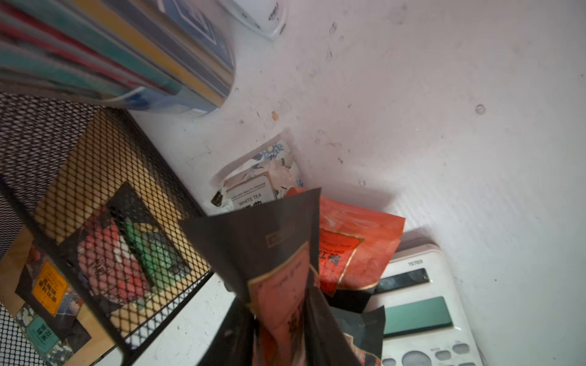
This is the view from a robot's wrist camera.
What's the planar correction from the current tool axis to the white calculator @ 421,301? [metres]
It's 0.092 m to the right and 0.040 m down.
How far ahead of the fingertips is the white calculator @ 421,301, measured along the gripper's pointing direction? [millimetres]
28 mm along the approach axis.
